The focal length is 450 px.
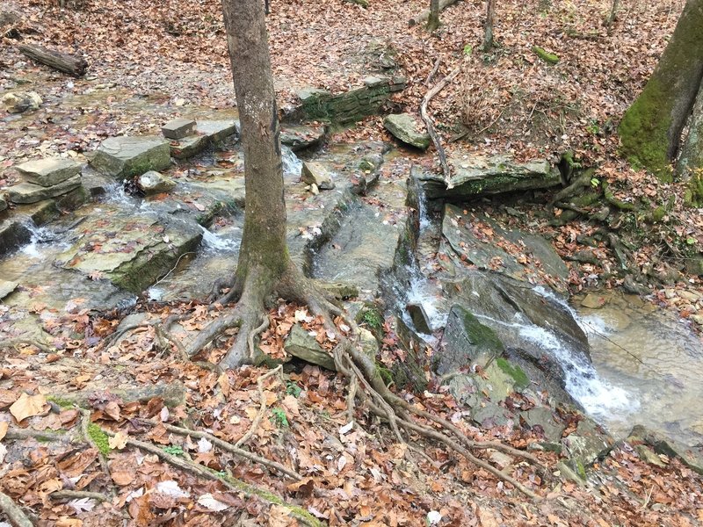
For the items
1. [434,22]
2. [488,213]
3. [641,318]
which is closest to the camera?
[641,318]

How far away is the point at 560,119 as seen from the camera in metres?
11.0

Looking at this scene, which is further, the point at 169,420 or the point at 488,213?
the point at 488,213

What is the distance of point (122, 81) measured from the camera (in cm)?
1094

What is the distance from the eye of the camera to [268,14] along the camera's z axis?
1567 centimetres

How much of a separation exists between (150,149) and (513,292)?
6.93m

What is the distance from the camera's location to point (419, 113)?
12195 mm

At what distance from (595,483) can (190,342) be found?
497 cm

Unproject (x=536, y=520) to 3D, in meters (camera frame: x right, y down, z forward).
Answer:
(1.75, 2.44, 4.31)

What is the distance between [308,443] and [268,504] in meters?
1.05

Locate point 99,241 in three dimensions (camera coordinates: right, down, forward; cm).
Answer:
(-338, -29, 611)

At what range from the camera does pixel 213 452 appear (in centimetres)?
314

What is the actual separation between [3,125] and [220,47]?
7046 millimetres

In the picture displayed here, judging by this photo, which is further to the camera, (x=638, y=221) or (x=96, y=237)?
(x=638, y=221)

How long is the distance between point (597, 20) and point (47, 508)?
17751mm

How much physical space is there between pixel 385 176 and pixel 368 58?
5323 mm

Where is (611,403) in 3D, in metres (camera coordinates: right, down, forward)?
(4.17, 2.25, 7.30)

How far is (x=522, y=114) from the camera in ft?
36.8

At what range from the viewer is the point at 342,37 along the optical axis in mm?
15055

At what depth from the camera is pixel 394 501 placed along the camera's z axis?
363 cm

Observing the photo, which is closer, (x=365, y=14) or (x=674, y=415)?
(x=674, y=415)

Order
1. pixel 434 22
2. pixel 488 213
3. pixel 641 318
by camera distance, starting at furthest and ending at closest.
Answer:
pixel 434 22, pixel 488 213, pixel 641 318

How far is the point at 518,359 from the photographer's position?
7.19 metres
